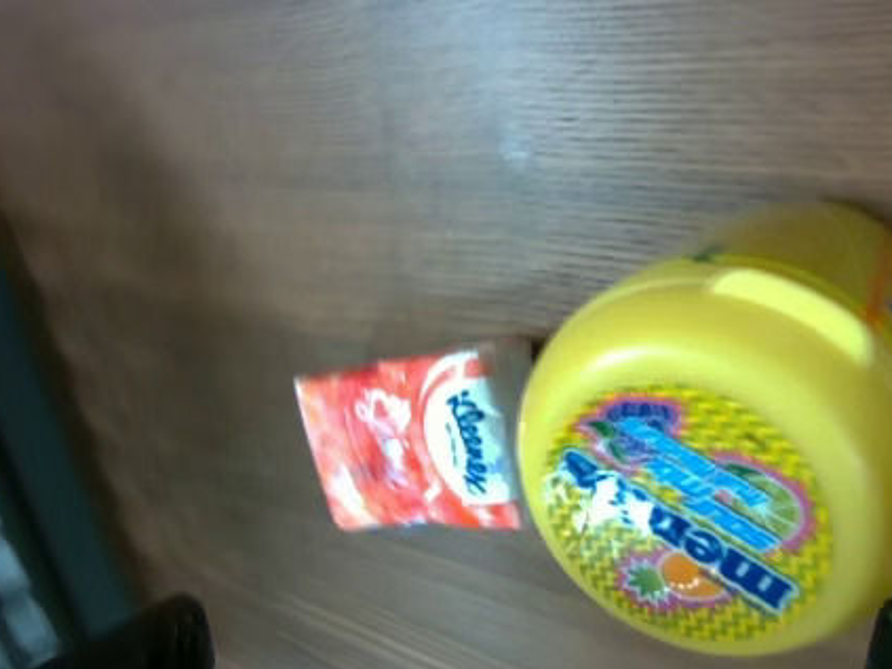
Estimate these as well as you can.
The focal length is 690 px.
Query: Do we move right or left to line up with the yellow container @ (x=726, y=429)?
A) right
B) left
Result: A)
Query: Work out how far the yellow container is from the camera's viewpoint.
A) 3.7 cm
B) 17.6 cm
C) 1.7 cm
D) 8.1 cm
Result: D)
